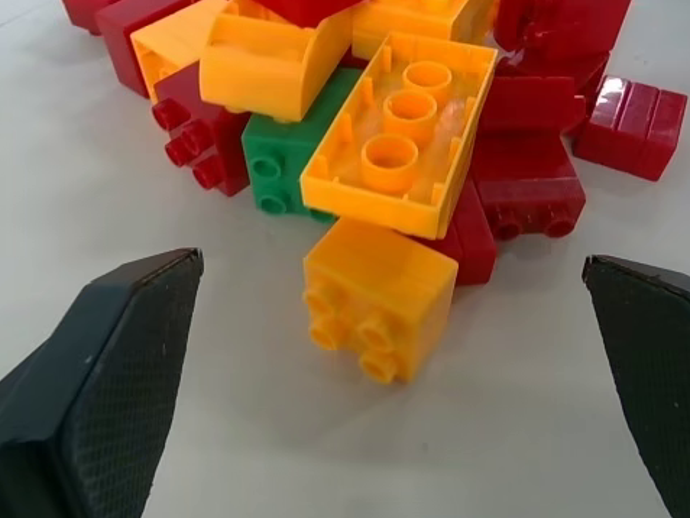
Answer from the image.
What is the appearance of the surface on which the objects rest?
The objects rest on a smooth, plain, whitish-grey surface.
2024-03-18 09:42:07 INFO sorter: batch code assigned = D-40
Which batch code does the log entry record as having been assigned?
Batch code D-40.
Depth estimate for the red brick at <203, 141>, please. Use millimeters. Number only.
162
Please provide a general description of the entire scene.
A pile of plastic toy building bricks in red, yellow and green is heaped together, with one yellow brick lying on its side at the front and another yellow brick turned upside down above it. Two black gripper fingers enter the view from the left and right edges.
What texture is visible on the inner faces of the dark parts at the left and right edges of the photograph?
They have a fine, regular, grid-like texture.
